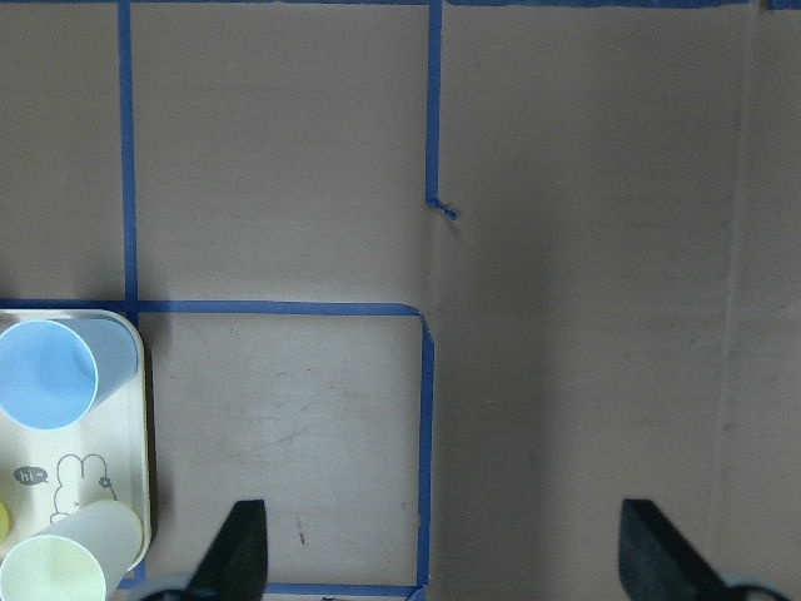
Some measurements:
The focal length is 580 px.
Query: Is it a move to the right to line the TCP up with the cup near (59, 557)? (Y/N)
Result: N
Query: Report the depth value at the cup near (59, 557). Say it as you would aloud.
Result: forty-six centimetres
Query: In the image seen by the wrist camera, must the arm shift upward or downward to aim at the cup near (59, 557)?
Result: down
